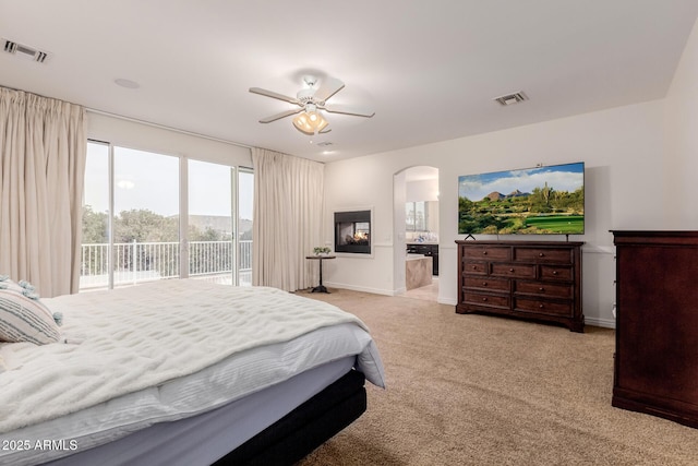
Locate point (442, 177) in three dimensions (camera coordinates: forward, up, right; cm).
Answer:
(523, 91, 152)

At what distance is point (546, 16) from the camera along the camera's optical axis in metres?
2.20

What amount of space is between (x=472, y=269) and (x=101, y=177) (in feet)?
16.6

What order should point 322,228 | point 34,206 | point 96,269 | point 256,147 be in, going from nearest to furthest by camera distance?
point 34,206 < point 96,269 < point 256,147 < point 322,228

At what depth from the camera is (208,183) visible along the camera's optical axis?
5215 mm

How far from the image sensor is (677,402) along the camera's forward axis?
1.91 meters

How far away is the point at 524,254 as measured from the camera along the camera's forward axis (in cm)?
401

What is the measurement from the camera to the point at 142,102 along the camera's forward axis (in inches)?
144

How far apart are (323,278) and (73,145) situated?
4.50m

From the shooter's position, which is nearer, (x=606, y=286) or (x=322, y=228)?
(x=606, y=286)

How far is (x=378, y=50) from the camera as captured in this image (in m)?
2.60

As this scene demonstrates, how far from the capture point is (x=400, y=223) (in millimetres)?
5996

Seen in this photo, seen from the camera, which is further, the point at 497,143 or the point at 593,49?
the point at 497,143

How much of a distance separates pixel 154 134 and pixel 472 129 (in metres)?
4.51

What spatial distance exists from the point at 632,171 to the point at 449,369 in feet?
10.8

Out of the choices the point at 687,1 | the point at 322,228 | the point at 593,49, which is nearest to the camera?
the point at 687,1

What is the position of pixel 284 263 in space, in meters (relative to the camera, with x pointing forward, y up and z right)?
(5.91, -0.56, -1.20)

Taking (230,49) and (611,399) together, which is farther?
(230,49)

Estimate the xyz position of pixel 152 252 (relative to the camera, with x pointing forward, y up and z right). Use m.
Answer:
(4.92, -0.30, -3.03)

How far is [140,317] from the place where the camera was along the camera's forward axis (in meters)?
1.60

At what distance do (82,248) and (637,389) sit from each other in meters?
5.71

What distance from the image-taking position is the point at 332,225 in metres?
6.74

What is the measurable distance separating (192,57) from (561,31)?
9.55 feet
